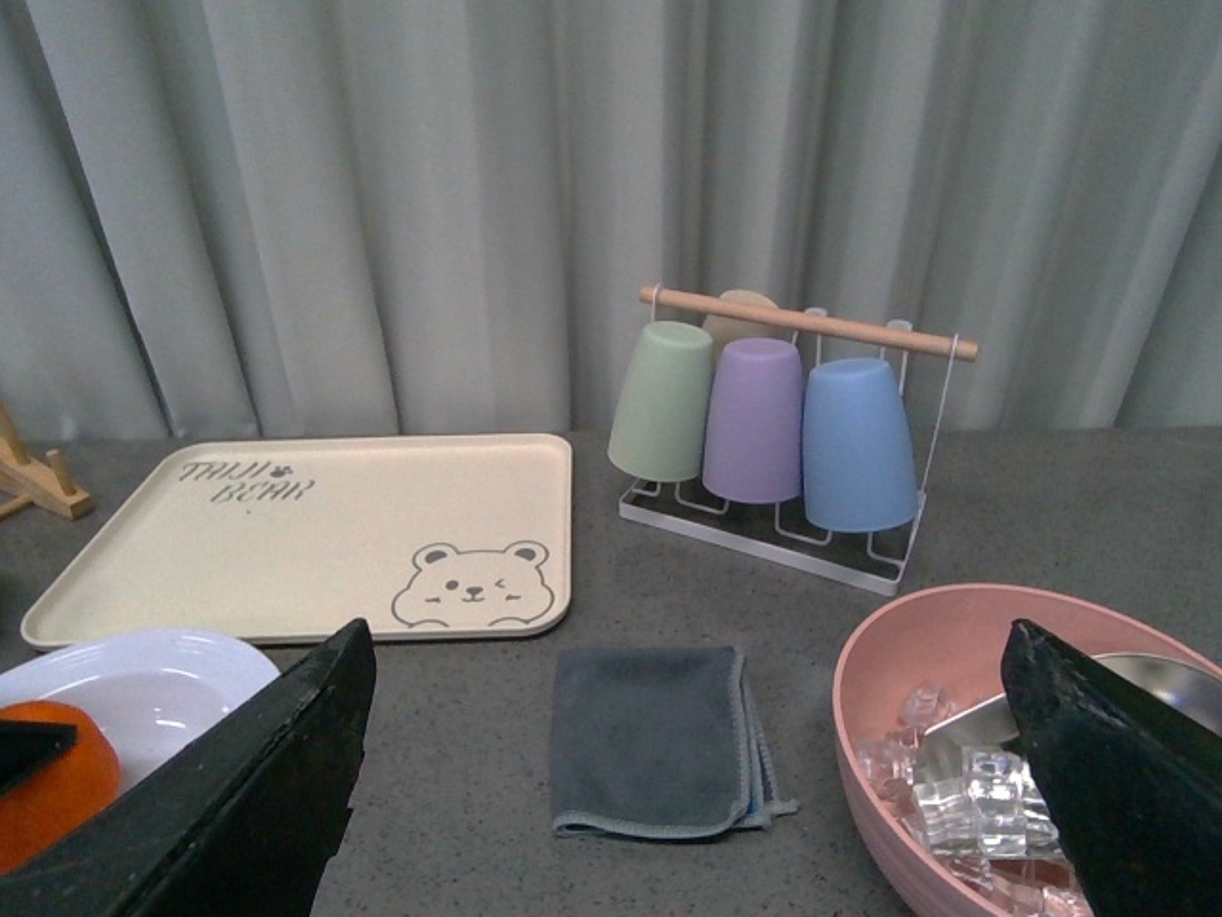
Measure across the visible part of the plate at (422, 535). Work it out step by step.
Actual size ≈ 38.5 cm
Edge pixels: (86, 547), (569, 534)
Apparent size = √((569 - 86)² + (547 - 534)²) = 483 px
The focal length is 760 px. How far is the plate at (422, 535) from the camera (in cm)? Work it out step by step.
Distance from the camera = focal length × actual size / apparent size = 760 × 38.5 / 483 = 60.6 cm
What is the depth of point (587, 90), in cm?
65.4
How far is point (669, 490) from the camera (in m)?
0.668
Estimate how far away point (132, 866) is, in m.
0.061
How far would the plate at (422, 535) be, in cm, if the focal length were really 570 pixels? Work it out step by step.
Distance from the camera = focal length × actual size / apparent size = 570 × 38.5 / 483 = 45.4 cm
